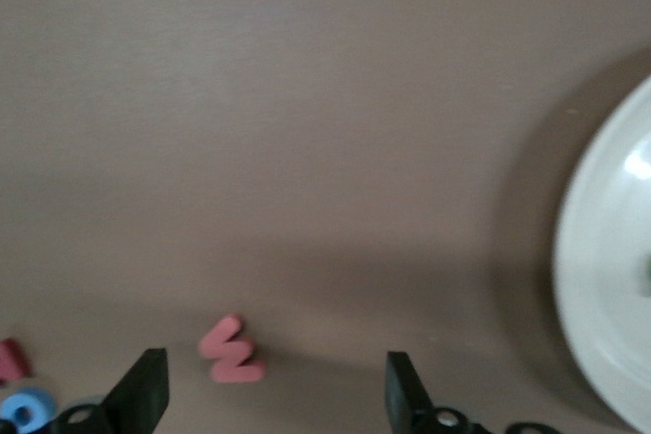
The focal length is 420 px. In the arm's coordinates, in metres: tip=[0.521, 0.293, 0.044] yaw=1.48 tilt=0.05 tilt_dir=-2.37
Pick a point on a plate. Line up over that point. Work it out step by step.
Plate: pixel (603, 226)
Where the gripper would land: (289, 320)
Gap right in the picture ~ 0.149 m
Gap up in the picture ~ 0.049 m
Picture right, in the arm's axes = (cos(yaw), sin(yaw)) = (cos(1.48), sin(1.48)) = (0.091, 0.996)
Picture up, in the arm's axes = (-sin(yaw), cos(yaw)) = (-0.996, 0.091)
Move = gap right * picture right + gap up * picture up = 0.149 * (0.091, 0.996) + 0.049 * (-0.996, 0.091) = (-0.035, 0.153) m
New position = tip + move = (0.521, 0.293) + (-0.035, 0.153) = (0.486, 0.446) m
Distance to move = sqrt((-0.035)**2 + 0.153**2) = 0.157 m
Already lined up (within 0.02 m)? 0.157 >= 0.02, so no
